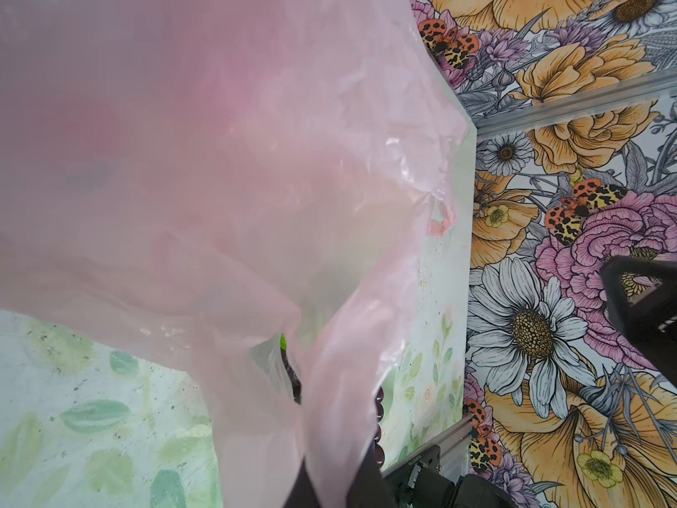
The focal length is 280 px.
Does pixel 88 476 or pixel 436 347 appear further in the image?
pixel 436 347

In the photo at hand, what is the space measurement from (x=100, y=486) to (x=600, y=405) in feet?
2.694

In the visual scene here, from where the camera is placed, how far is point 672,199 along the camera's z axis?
56.3 cm

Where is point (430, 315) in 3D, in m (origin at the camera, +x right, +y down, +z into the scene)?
(0.183, 0.113, 0.572)

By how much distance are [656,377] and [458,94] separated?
0.696m

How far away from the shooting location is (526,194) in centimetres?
73.7

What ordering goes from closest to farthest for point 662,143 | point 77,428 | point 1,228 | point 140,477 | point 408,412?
point 1,228
point 77,428
point 140,477
point 408,412
point 662,143

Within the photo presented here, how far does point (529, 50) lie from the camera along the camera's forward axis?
1.849ft

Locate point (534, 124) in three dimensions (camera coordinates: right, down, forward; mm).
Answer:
(515, -318, 735)

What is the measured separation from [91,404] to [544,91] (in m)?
0.933

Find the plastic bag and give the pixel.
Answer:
(208,176)

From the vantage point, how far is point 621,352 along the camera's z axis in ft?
1.919

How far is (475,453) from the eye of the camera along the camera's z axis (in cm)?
73.7

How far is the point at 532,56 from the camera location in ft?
1.896

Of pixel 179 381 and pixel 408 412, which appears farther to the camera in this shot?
pixel 408 412

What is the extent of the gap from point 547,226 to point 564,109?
271mm

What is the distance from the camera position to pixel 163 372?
0.751ft

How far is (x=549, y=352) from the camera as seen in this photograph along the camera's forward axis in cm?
66.3
